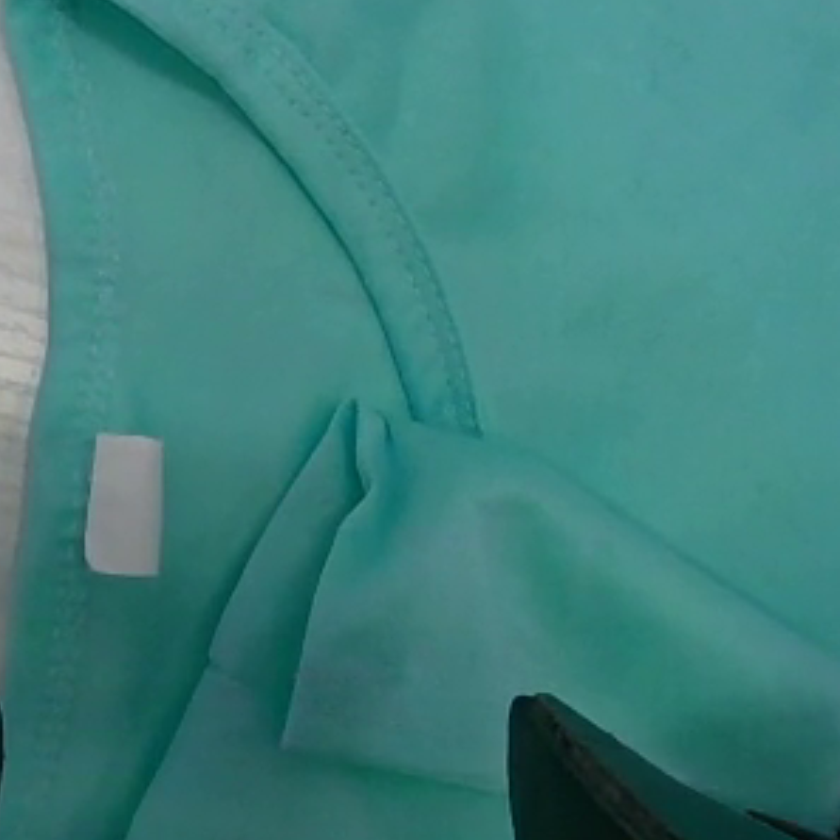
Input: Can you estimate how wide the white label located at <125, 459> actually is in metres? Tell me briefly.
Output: Somewhere near 0.013 m.
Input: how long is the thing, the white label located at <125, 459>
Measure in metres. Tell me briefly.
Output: About 0.026 m, I think.
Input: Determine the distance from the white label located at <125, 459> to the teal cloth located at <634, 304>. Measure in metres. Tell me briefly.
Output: Approximately 0.115 m.
